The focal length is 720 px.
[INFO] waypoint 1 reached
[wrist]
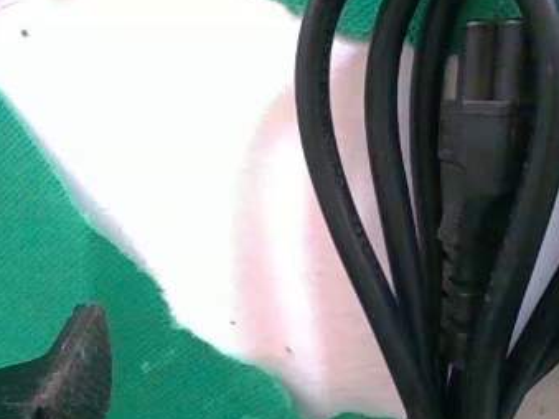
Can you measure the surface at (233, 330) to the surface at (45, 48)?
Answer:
3.3 in
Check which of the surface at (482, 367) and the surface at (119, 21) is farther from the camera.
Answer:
The surface at (119, 21)
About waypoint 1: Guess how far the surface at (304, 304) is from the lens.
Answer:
7.0 in
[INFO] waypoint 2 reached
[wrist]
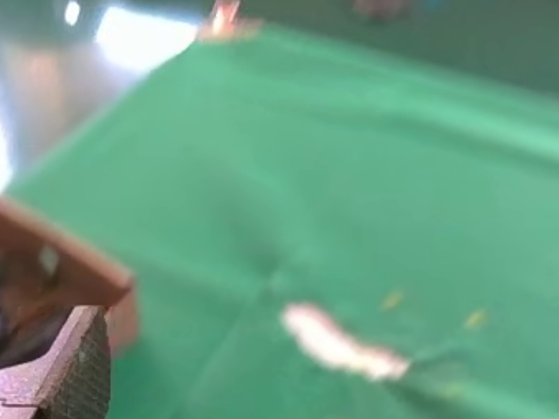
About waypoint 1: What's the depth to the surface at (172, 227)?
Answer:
7.2 in
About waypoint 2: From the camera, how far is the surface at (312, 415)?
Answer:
18.3 in
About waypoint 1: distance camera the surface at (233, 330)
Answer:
7.2 in
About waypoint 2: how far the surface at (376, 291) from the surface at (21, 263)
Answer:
10.8 in
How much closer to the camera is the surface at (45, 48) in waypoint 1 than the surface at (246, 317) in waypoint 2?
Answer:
13.7 in
